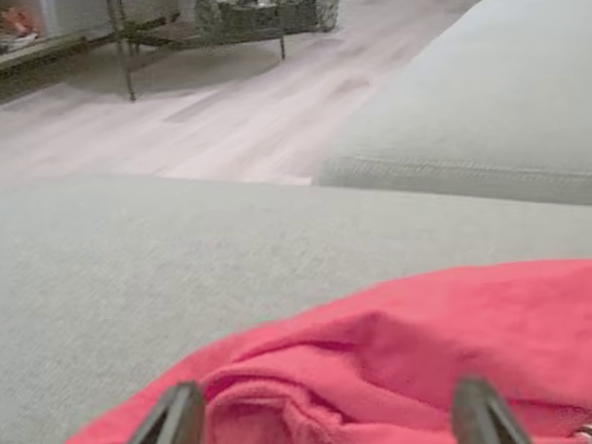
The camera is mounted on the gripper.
Which is the more distant of the garment located at column 417, row 394 and pixel column 274, row 4? Answer: pixel column 274, row 4
Estimate the camera's range to pixel column 184, row 13. [millimetres] Answer: 3216
How far does the camera sit from pixel column 255, row 405 in millimetres? Answer: 199
